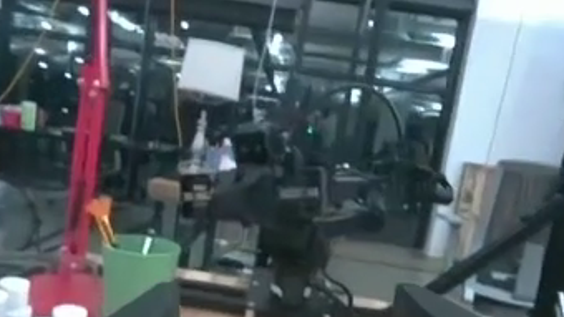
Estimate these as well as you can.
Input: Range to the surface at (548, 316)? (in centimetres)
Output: approx. 74.8 cm
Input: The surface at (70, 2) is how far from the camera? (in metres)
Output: approx. 4.379 m
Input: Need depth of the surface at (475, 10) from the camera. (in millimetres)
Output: approx. 4351 mm
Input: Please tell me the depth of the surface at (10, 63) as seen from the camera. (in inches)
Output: approx. 170.0 in
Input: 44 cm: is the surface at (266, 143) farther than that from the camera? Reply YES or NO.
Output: YES
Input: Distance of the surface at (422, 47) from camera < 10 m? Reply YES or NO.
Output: YES
